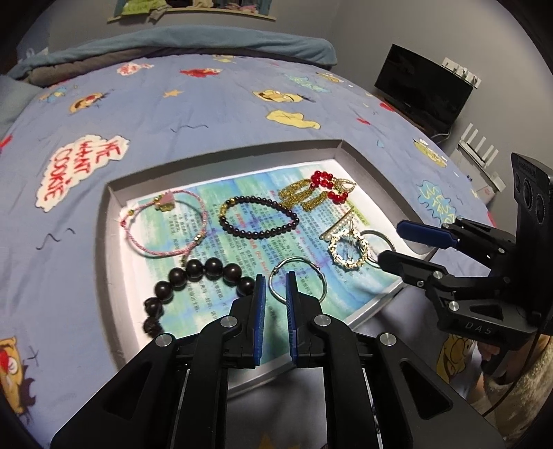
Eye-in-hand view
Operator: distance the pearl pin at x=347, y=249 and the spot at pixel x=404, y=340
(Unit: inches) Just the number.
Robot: 4.2
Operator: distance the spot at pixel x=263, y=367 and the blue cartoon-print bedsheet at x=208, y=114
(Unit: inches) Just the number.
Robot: 14.0
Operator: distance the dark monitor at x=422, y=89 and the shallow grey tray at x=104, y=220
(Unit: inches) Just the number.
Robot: 67.4
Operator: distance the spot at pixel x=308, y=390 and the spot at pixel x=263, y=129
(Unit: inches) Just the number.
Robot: 13.1
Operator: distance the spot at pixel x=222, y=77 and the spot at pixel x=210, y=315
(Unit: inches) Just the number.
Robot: 23.2
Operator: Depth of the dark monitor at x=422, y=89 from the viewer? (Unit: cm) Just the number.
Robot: 97.3
